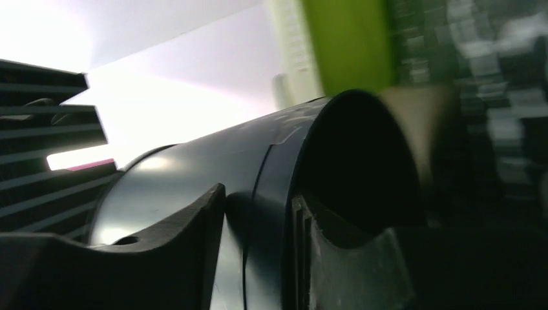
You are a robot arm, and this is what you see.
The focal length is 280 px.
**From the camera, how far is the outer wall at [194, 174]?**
around 16.0 cm

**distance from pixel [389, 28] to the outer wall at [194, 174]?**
around 21.6 cm

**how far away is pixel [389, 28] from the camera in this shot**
around 25.0 cm

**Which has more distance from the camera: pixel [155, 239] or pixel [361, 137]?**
pixel [361, 137]

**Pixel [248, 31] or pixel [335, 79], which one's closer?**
pixel [335, 79]

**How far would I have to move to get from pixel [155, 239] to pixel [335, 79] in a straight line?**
around 25.7 cm

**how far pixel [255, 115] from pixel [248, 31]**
around 24.7 cm

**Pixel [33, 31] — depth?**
around 68.6 cm

